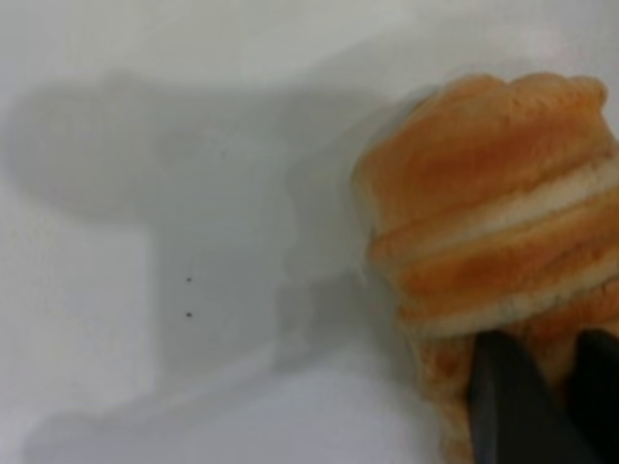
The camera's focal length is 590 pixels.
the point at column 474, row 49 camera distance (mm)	164
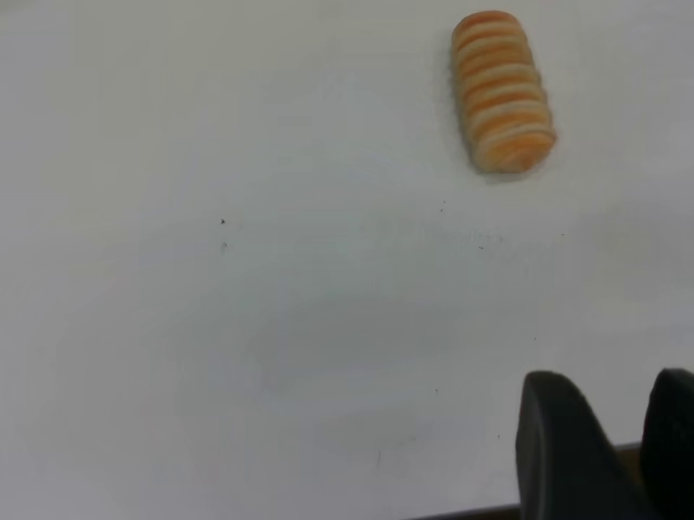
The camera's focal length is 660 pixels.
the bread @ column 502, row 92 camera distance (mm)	486
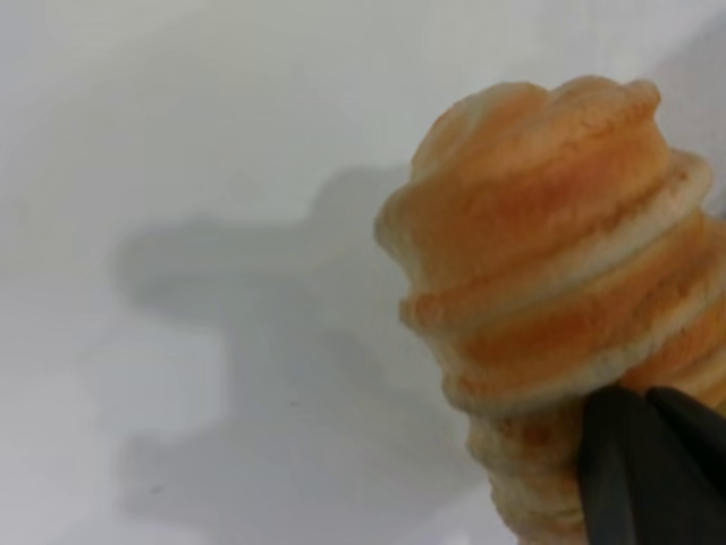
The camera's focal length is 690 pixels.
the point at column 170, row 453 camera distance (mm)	226
